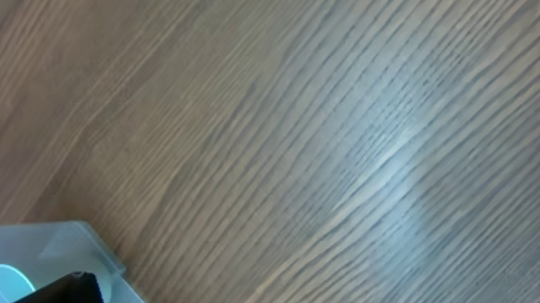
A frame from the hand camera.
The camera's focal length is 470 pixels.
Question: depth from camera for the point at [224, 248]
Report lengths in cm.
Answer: 40.5 cm

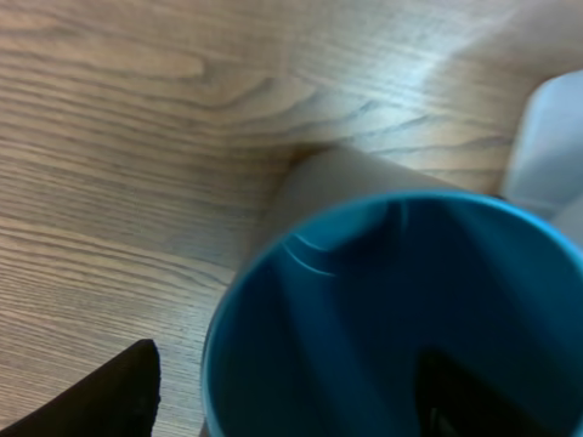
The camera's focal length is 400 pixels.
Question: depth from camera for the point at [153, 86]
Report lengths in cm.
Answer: 22.9 cm

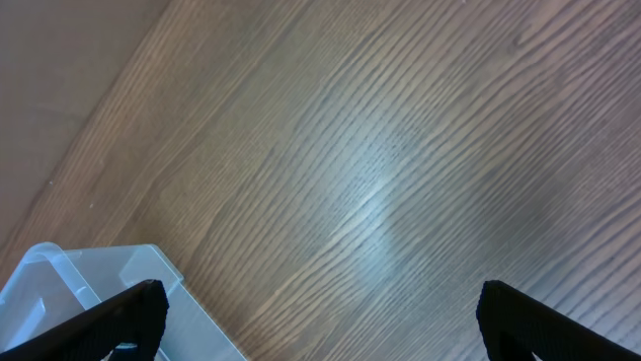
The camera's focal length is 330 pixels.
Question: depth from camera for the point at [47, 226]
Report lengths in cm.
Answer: 50.1 cm

